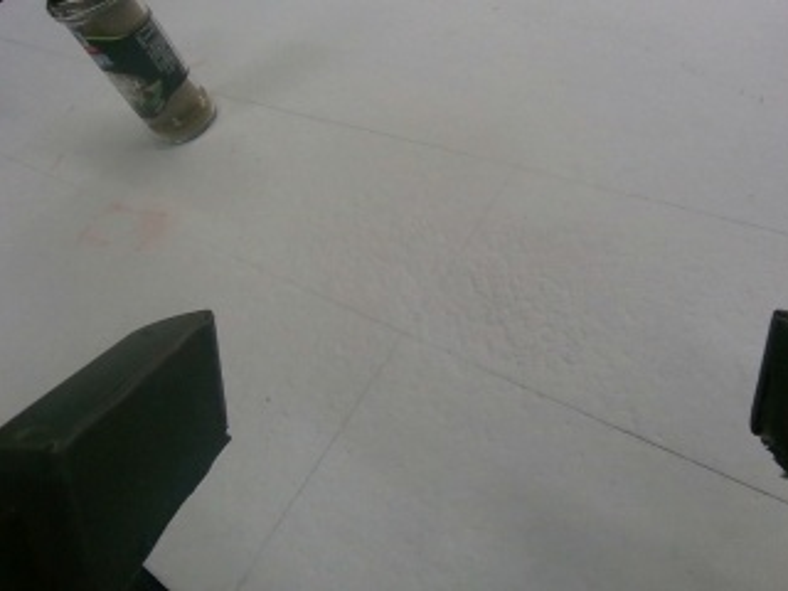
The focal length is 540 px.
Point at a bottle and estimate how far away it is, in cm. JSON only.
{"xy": [116, 30], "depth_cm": 25.4}
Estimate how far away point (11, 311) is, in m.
0.25
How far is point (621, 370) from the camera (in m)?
0.18
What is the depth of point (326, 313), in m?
0.21
